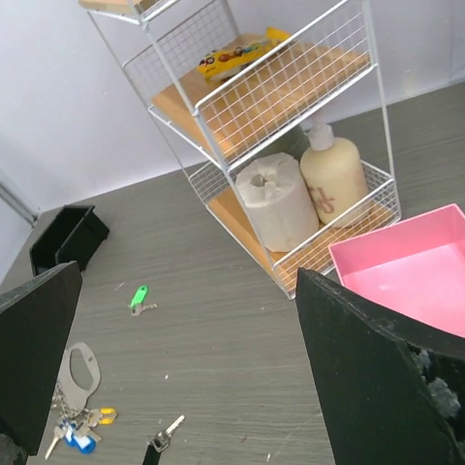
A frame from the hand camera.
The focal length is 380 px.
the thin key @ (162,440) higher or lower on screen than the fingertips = Lower
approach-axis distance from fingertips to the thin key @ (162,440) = 0.025 m
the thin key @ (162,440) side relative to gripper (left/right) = Left
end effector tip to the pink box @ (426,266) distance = 0.436 m
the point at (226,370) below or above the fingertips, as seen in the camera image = Below
